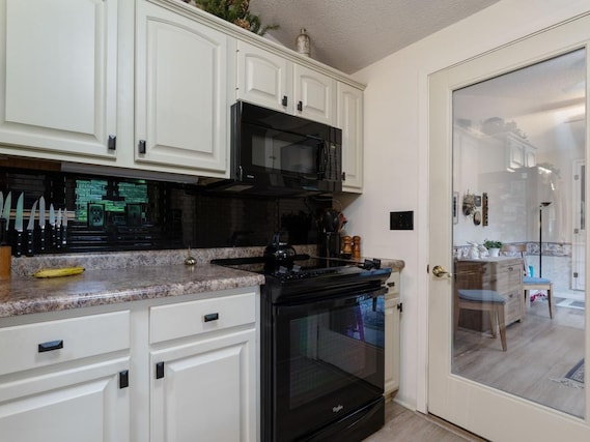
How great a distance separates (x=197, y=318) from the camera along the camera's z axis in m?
1.21

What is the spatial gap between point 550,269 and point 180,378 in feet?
5.83

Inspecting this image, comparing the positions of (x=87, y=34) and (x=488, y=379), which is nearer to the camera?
(x=87, y=34)

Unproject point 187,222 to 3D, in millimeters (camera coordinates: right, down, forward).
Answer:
(-648, 6, 1835)

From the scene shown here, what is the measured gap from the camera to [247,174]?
63.9 inches

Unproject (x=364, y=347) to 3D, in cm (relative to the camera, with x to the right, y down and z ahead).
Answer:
(38, 71, 175)

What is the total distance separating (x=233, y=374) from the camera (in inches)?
51.5

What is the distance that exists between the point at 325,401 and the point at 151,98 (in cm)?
167

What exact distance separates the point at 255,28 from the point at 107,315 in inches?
67.6

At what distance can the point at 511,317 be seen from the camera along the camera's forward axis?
1.73 metres

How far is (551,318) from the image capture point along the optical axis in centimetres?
157

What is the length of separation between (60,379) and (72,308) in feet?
0.71

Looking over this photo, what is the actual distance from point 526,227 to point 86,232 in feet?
7.39

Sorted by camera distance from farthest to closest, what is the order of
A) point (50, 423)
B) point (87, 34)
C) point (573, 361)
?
point (573, 361)
point (87, 34)
point (50, 423)

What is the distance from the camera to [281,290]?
134 cm

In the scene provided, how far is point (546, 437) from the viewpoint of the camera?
153 centimetres

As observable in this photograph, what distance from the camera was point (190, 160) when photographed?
1519mm

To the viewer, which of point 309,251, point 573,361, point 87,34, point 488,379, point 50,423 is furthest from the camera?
point 309,251

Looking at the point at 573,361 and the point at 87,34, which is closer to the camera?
the point at 87,34

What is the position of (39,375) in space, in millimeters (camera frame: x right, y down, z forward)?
(-765, 462, 901)

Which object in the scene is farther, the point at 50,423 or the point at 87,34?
the point at 87,34

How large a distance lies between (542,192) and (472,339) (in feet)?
2.92

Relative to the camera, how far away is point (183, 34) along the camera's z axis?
1.49 m
